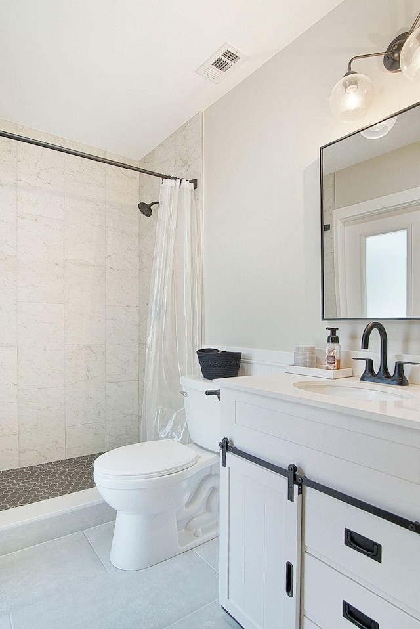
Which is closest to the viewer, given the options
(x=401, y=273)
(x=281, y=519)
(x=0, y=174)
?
(x=281, y=519)

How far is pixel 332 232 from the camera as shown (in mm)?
1590

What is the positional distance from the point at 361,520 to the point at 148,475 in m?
0.92

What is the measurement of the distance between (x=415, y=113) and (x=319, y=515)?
133 centimetres

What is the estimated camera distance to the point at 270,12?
64.4 inches

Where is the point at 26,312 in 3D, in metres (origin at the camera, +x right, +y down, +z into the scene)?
(-1.24, -0.01, 2.60)

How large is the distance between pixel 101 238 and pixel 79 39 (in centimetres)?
134

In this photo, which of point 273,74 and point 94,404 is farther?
point 94,404

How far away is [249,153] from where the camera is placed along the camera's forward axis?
81.1 inches

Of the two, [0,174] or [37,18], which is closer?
[37,18]

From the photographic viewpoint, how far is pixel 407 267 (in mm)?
1330

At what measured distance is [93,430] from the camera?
2.85 meters

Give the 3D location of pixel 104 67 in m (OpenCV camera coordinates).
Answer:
(-0.55, -1.28, 1.98)

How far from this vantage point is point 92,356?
2861 millimetres

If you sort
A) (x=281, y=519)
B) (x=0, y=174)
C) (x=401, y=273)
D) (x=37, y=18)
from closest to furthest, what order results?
(x=281, y=519) → (x=401, y=273) → (x=37, y=18) → (x=0, y=174)

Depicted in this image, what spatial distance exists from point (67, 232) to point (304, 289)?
73.0 inches

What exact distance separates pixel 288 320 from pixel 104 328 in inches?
63.8

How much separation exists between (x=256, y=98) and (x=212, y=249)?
0.83 metres

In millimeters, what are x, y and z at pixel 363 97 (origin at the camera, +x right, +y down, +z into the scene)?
(560, -789, 1394)

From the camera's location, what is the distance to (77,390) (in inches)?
110

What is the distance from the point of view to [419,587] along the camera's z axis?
791mm

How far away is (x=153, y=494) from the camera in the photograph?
1.59 m

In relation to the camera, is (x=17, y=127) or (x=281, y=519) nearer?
(x=281, y=519)
